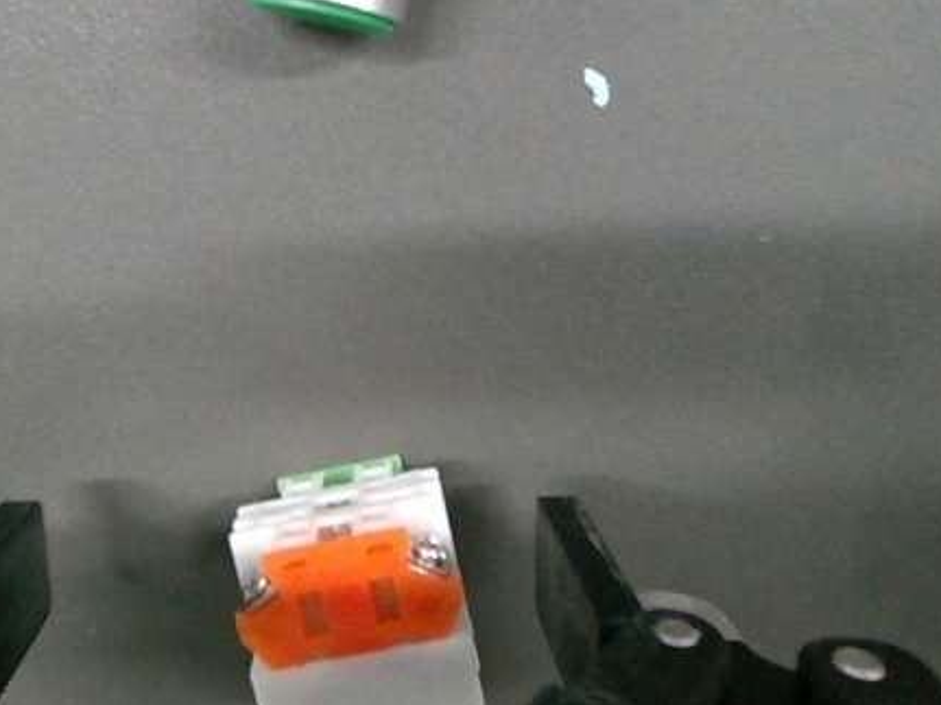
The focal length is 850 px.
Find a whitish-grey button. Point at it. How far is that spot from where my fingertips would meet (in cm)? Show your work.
Where the fingertips would meet: at (294, 556), depth ≈ 16.4 cm
Whitish-grey button: at (350, 618), depth ≈ 13.5 cm
Forward = object depth − fingertip depth = 13.5 − 16.4 = -2.9 cm
Right of the fingertips ≈ 1.1 cm
Down from the fingertips ≈ -0.1 cm
Straight-line distance = √(forward² + right² + down²) = √((-2.9)² + 1.1² + (-0.1)²) = 3.1 cm
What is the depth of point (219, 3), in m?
0.15
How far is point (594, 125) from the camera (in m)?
0.15
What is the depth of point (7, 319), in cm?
15.9
